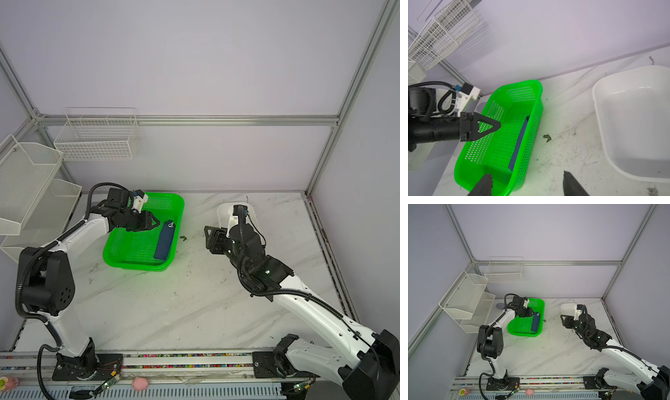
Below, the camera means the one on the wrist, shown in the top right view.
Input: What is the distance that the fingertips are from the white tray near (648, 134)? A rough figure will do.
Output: The white tray near (648, 134) is 34 cm away.
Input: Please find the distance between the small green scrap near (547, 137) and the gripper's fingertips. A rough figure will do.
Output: Distance is 33 cm.
